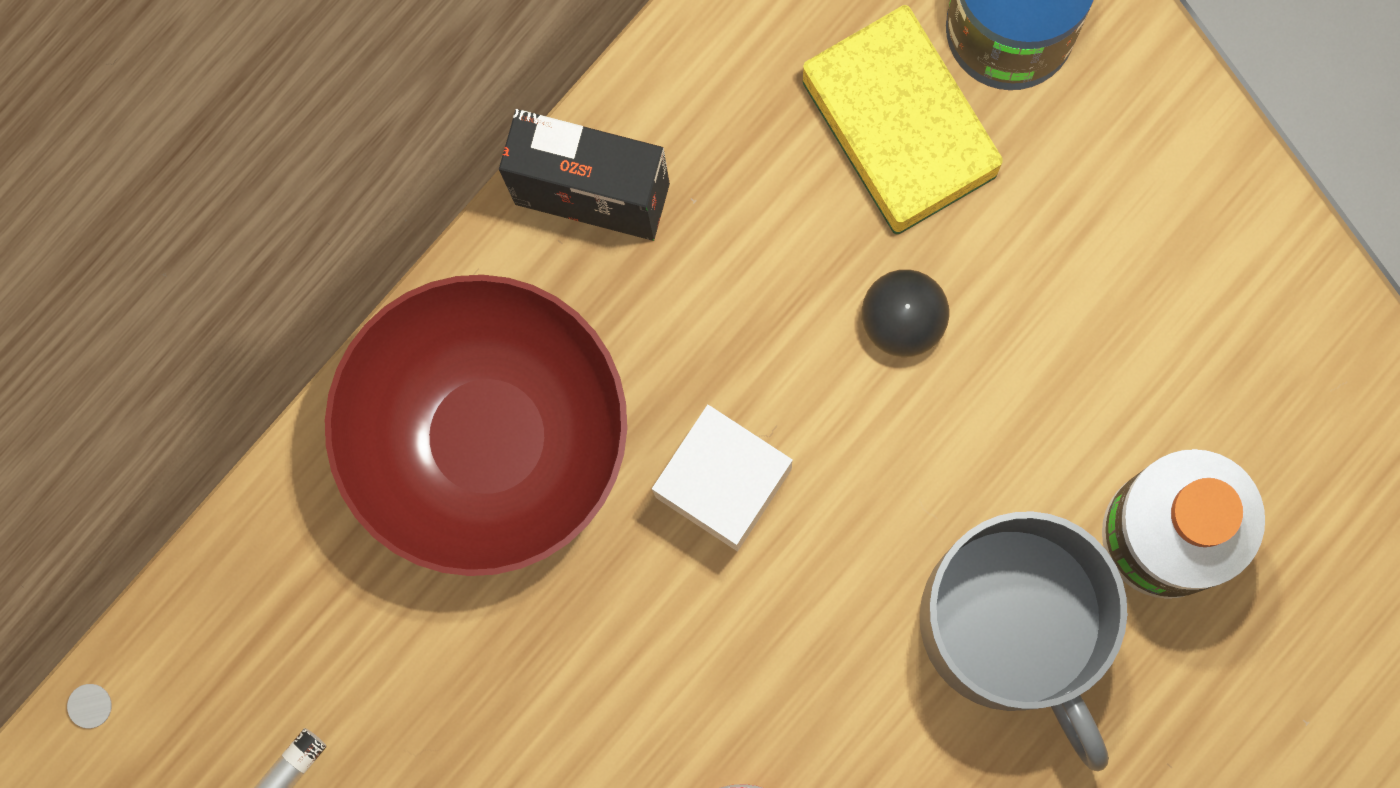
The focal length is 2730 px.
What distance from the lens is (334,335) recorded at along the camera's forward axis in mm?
2217

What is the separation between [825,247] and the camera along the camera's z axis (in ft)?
4.45

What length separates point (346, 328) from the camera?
2218 mm

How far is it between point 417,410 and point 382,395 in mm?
21

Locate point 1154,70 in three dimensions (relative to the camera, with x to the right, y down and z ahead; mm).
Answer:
(227, -161, 1364)

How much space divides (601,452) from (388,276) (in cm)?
93.5

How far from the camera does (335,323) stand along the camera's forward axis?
221.9 centimetres

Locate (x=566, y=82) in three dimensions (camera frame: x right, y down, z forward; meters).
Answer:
(-0.109, -0.255, 2.240)

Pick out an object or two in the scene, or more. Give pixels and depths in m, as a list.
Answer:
- box (585,174): 1.275 m
- mug (1027,620): 1.326 m

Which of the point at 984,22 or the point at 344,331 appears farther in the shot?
the point at 344,331

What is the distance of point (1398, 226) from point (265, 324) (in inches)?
44.19

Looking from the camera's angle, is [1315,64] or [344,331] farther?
[344,331]

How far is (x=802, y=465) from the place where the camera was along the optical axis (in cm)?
134.3

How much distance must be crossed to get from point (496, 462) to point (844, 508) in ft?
0.56

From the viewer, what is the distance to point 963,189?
1.33m

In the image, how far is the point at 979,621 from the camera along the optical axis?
132.7cm

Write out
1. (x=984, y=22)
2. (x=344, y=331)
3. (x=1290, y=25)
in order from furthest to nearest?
(x=344, y=331), (x=1290, y=25), (x=984, y=22)

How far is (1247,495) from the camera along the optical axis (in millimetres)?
1237
